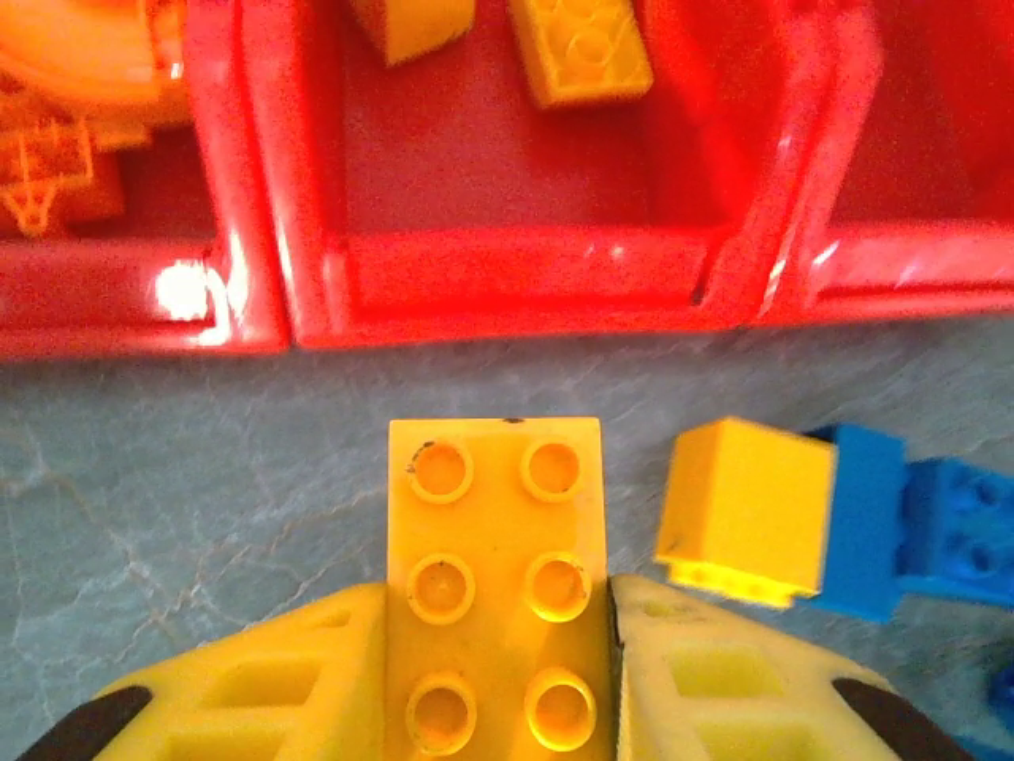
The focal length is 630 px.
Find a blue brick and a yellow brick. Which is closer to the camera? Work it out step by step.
Blue brick: at (864, 538), depth ~ 15.8 cm
Yellow brick: at (498, 609), depth ~ 8.4 cm
Depths: 8.4 < 15.8
Closer: yellow brick
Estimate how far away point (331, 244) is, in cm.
13.9
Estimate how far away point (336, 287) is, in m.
0.144
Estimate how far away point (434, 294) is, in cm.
15.1
